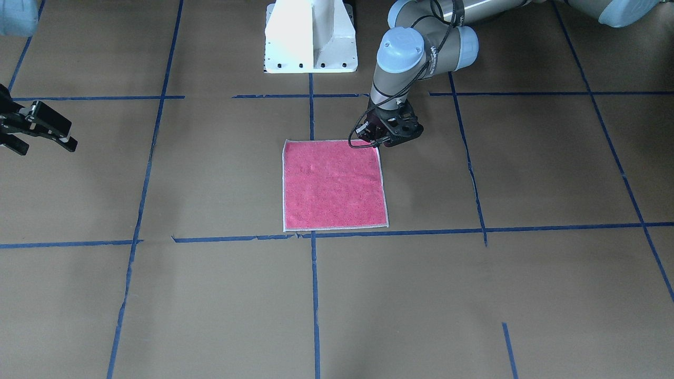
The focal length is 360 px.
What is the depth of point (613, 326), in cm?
78.1
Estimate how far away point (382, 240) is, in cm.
83.8
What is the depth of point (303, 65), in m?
1.018
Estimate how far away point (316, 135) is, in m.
0.945
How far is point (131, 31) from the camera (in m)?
1.063
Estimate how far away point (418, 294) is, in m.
0.790
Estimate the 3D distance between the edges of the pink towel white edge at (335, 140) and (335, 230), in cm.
23.8
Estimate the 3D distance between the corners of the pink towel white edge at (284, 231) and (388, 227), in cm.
24.2
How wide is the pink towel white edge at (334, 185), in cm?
24.9
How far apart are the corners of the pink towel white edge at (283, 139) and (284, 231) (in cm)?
24.1
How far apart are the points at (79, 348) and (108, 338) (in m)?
0.058
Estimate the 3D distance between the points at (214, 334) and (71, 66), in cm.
84.5
